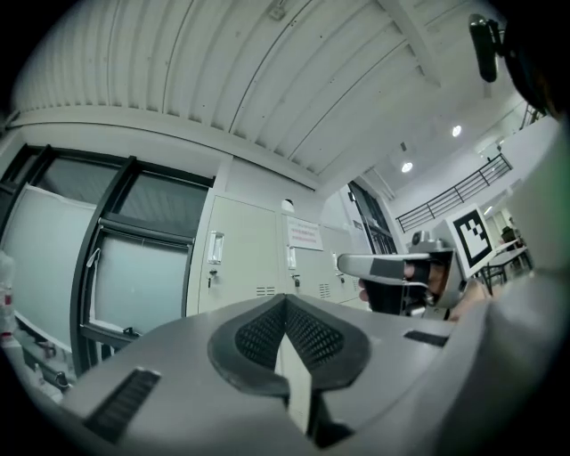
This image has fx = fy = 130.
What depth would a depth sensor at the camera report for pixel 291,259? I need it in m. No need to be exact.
0.54 m
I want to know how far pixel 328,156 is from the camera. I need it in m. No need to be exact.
1.51 m
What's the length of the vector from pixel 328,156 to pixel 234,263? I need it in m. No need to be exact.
1.64 m
